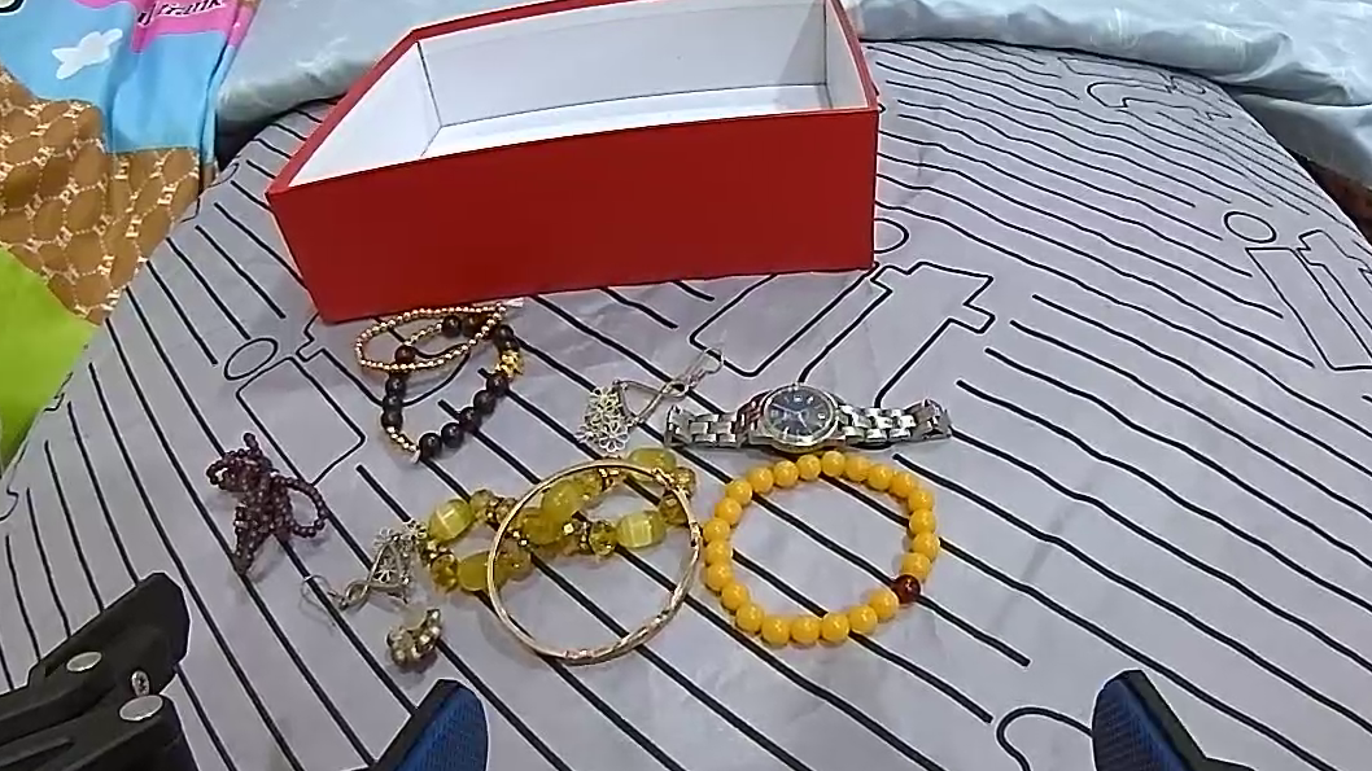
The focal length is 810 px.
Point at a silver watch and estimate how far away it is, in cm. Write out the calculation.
Location: (798, 416)
Opposite edges: (668, 418), (947, 418)
Span in pixels = 947 - 668 = 279 px
True span ≈ 8.6 cm
Depth = focal length * true span / span in pixels = 810 * 8.6 / 279 = 25.0 cm
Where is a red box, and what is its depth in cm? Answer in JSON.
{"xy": [646, 136], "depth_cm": 24.6}
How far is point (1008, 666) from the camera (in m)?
0.196
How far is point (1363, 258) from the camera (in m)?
0.308
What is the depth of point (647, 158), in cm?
25.2
